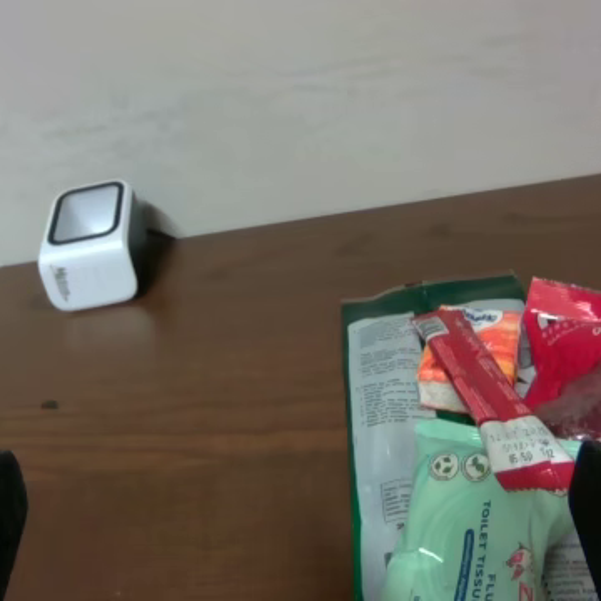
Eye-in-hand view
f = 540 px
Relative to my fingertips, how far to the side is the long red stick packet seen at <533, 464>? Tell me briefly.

Maybe 9.6 centimeters right.

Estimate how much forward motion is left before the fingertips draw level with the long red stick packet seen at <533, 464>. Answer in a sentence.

The long red stick packet seen at <533, 464> is 9.5 centimeters ahead.

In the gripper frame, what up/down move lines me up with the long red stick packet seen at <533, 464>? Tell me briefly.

Shift 7.7 centimeters down.

